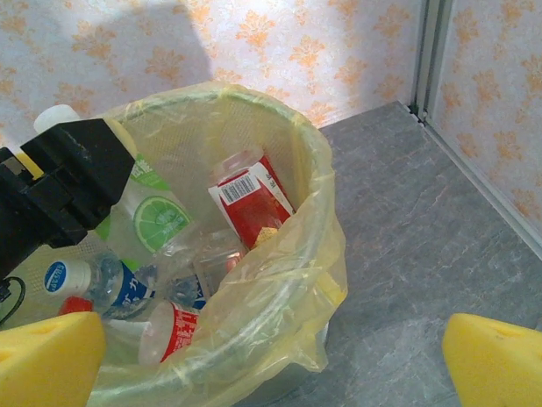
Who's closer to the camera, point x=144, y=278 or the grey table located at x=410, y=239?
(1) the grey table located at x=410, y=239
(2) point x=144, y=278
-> (2)
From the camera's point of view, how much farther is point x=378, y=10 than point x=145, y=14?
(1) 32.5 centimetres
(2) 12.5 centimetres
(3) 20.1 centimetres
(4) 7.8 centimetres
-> (4)
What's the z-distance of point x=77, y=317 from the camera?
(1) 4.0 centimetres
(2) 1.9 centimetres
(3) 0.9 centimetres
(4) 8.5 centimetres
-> (4)
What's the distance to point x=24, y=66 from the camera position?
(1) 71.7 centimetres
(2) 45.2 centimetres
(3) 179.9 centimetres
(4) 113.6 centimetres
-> (2)
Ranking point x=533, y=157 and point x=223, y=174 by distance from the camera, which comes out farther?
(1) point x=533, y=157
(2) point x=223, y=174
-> (1)
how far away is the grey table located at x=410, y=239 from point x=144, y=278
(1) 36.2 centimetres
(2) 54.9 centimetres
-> (1)
